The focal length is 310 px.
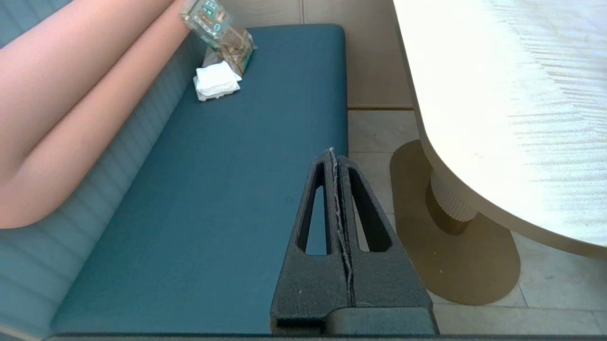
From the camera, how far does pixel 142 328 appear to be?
21.17 inches

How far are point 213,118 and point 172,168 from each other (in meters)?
0.21

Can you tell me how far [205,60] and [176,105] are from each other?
0.24 m

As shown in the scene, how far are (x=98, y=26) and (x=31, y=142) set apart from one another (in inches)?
11.07

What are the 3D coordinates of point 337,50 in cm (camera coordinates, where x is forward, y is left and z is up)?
(116.9, -12.7, 46.8)

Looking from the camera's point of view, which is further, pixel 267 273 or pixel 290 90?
pixel 290 90

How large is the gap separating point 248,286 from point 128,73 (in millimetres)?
541

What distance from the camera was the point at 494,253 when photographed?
105.2 cm

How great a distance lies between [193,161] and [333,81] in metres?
0.52

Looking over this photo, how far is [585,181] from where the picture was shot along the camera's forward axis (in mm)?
311

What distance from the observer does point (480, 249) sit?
1065 millimetres

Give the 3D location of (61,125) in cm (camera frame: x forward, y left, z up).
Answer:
(54.4, 43.2, 8.7)

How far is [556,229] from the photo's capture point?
0.915ft

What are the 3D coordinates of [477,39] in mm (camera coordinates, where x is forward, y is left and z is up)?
(517, -292, 228)

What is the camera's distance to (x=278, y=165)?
0.78 metres

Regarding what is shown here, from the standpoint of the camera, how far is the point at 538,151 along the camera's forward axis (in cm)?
34.1

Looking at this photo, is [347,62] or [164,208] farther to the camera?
[347,62]

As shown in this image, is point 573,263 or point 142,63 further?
point 573,263

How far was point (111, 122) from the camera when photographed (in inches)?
25.20

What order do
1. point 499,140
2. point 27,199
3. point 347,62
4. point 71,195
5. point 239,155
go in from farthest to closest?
1. point 347,62
2. point 239,155
3. point 71,195
4. point 27,199
5. point 499,140

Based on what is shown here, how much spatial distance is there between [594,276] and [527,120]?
1.00m

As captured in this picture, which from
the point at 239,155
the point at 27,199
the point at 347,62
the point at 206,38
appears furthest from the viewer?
the point at 347,62

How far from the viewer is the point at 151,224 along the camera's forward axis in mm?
688
